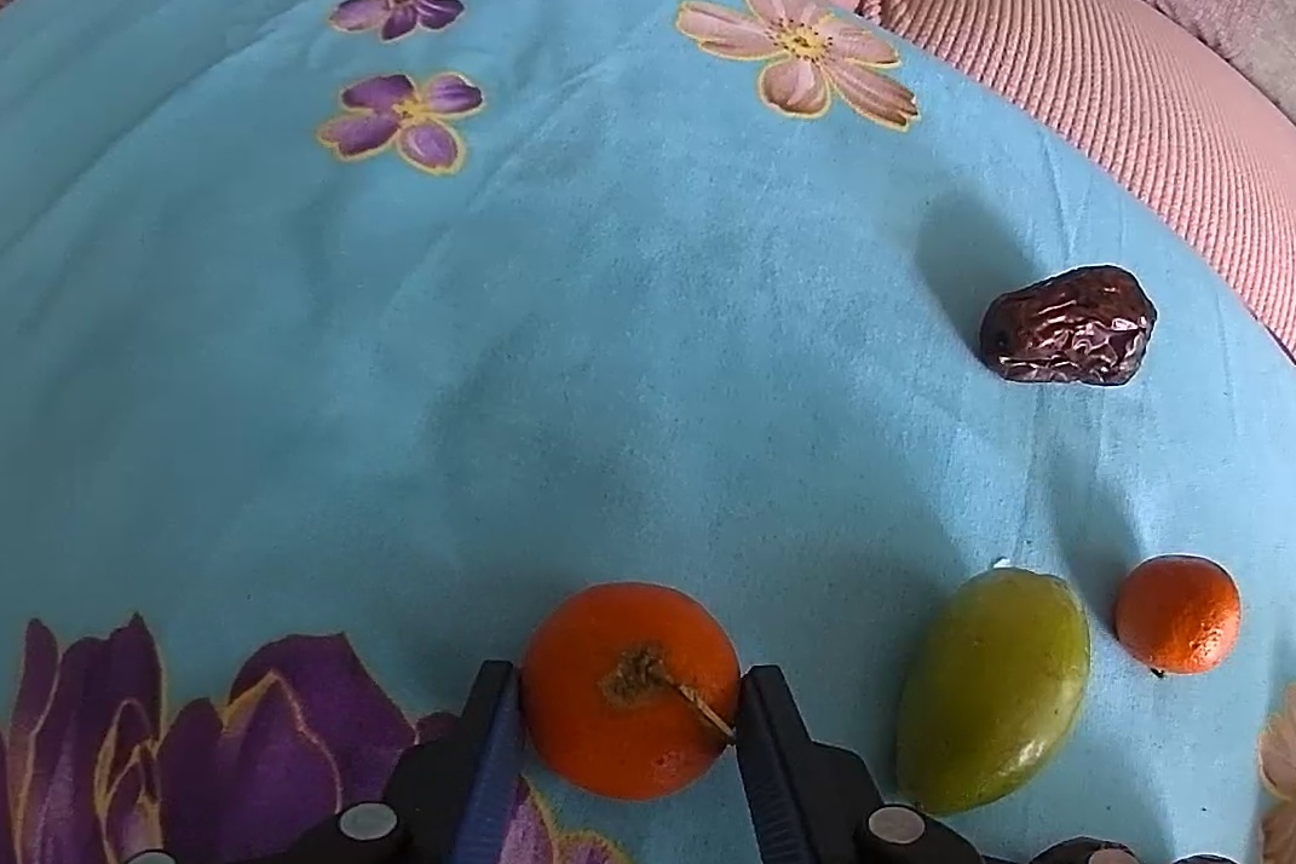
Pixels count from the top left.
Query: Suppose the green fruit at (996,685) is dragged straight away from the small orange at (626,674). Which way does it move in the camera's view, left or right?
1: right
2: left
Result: 1: right
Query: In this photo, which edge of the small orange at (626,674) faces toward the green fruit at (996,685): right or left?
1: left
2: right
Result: 2: right
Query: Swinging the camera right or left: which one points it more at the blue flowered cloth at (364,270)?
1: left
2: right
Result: 1: left
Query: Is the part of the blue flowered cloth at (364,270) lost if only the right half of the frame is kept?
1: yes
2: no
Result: 1: yes
